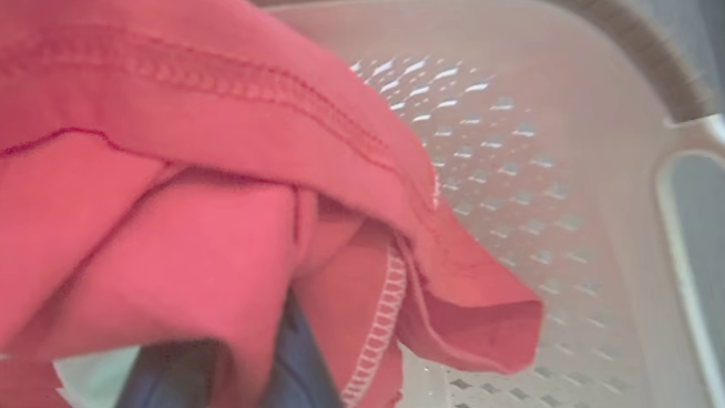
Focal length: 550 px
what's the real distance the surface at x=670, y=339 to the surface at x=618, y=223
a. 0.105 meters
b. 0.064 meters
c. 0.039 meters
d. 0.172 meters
c
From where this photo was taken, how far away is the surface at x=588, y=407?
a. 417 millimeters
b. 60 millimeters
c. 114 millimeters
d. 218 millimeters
d
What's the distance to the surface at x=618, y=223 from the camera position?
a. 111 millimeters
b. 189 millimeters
b
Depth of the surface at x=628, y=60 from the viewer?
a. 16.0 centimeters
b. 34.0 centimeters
a
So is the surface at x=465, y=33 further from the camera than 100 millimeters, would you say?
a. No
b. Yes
b
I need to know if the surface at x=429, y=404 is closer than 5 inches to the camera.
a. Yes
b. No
b
